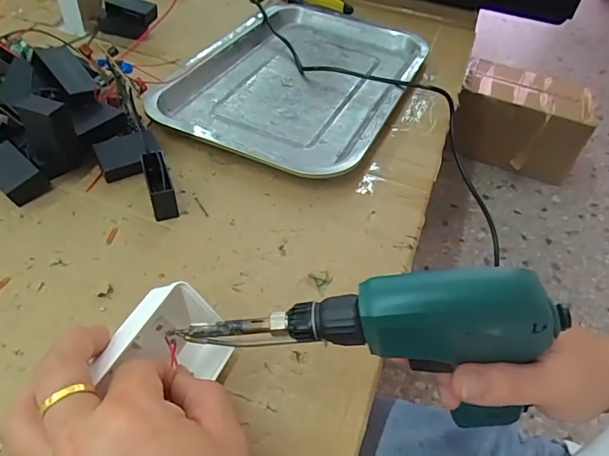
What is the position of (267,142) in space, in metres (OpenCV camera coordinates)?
(-0.034, -0.078, 0.407)

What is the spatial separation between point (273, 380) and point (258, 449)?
38mm

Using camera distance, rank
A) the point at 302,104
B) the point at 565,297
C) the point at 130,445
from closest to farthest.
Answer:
the point at 130,445, the point at 302,104, the point at 565,297

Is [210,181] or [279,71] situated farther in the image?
[279,71]

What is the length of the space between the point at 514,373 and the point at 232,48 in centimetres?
43.3

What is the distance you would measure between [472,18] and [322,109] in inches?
14.29

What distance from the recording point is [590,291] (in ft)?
4.47

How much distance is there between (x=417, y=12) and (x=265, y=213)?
467mm

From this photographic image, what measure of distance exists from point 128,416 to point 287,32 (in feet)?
1.71

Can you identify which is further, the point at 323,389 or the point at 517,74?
the point at 517,74

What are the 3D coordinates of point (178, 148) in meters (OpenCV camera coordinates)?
(-0.112, -0.070, 0.398)

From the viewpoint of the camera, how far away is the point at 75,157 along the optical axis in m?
0.35

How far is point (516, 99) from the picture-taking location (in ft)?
5.27

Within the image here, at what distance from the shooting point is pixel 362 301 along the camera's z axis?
0.20 meters

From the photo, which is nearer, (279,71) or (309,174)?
(309,174)

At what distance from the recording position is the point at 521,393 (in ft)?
0.71

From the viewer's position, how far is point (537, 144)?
159.8cm

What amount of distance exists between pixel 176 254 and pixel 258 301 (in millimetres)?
69

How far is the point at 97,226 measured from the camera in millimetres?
333

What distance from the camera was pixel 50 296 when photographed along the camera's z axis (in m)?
0.29

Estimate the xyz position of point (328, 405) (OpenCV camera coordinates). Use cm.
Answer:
(1.4, 10.1, 25.6)

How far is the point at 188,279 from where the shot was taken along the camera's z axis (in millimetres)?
307

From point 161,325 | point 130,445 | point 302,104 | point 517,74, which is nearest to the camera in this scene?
point 130,445
